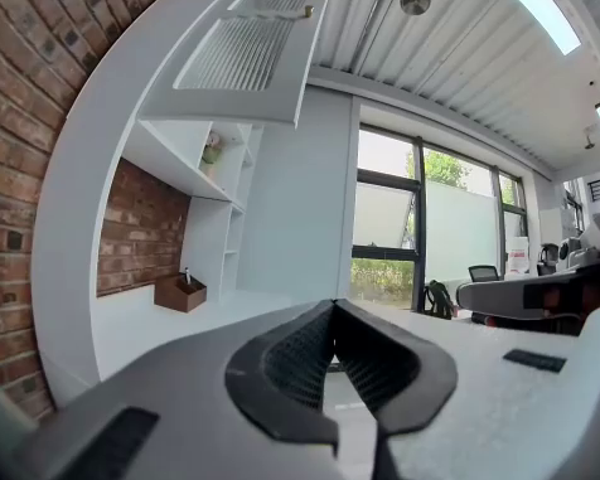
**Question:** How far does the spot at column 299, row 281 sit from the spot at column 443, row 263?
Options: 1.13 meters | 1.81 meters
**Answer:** 1.81 meters

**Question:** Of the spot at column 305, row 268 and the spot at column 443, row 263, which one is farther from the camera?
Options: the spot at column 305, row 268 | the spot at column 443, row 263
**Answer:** the spot at column 443, row 263

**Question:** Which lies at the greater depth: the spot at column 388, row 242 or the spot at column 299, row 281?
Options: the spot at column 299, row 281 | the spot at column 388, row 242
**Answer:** the spot at column 388, row 242

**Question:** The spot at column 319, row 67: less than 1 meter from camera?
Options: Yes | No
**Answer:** No

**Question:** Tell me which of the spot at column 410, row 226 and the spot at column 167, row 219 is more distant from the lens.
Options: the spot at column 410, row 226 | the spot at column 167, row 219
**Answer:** the spot at column 410, row 226

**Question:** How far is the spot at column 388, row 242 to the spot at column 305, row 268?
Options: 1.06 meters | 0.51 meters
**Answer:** 1.06 meters

